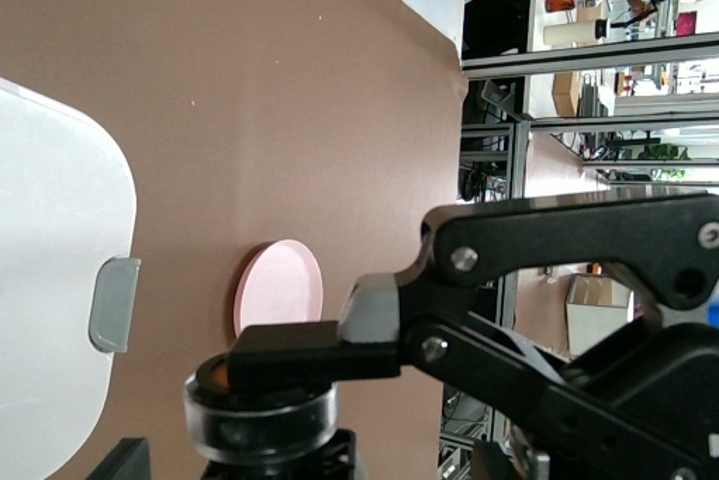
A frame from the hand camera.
Question: How far left/right must the TCP travel to sit in line with the switch at (266, 460)? Reply in plain English.
Answer: 1.1 cm left or so.

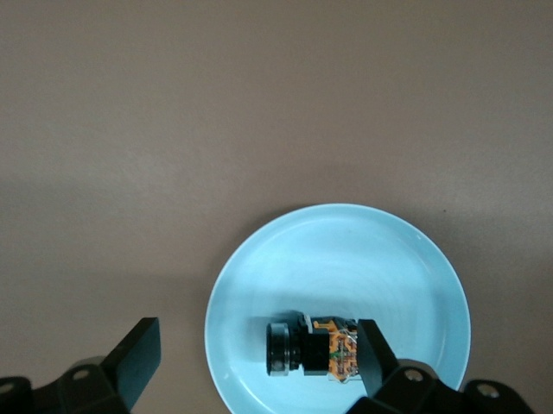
Question: How far left/right must the TCP travel to sit in line with the plate at (346, 249)? Reply in plain English.
Answer: 5.9 cm right or so.

